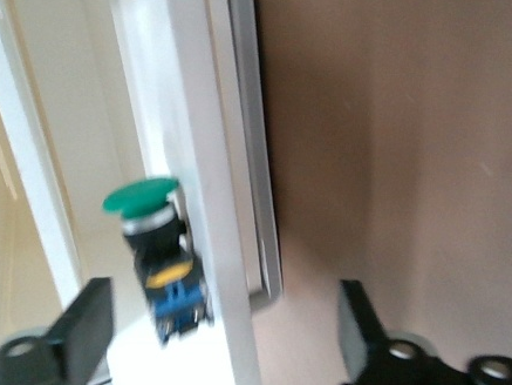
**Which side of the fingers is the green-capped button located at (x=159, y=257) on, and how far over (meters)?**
0.036 to the left

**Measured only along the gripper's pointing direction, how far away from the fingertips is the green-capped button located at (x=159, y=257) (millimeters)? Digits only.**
60

